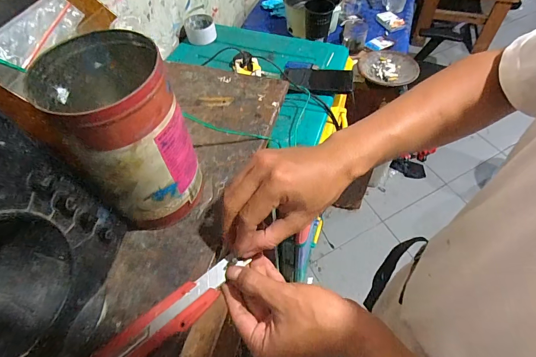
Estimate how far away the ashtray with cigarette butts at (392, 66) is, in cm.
100.2
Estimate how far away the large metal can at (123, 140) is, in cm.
30.3
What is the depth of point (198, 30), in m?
0.891
